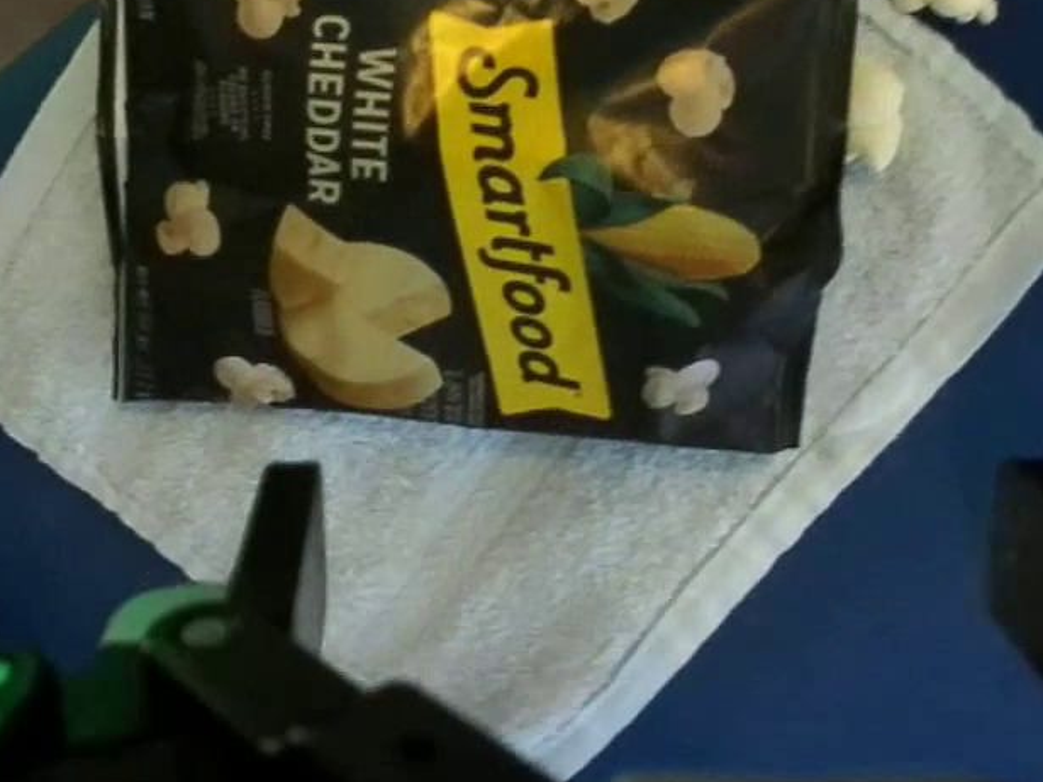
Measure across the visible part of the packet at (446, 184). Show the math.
Real span ≈ 18.3 cm
Edge pixels: (101, 165), (839, 207)
Span in the image = √((839 − 101)² + (207 − 165)²) = 739 px
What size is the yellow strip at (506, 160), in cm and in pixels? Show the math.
Real span ≈ 9.6 cm
Edge pixels: (486, 24), (543, 412)
Span in the image = √((543 − 486)² + (412 − 24)²) = 392 px
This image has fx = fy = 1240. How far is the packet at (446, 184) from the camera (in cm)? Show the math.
Depth = focal length × real span ÷ span in the image = 1240 × 18.3 ÷ 739 = 30.7 cm
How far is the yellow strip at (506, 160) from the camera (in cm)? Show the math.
Depth = focal length × real span ÷ span in the image = 1240 × 9.6 ÷ 392 = 30.4 cm
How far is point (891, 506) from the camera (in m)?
0.339
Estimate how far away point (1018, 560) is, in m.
0.153
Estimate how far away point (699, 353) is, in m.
0.297
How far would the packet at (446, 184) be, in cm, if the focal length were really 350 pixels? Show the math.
Depth = focal length × real span ÷ span in the image = 350 × 18.3 ÷ 739 = 8.7 cm
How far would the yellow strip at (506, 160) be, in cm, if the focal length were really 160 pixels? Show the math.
Depth = focal length × real span ÷ span in the image = 160 × 9.6 ÷ 392 = 3.9 cm
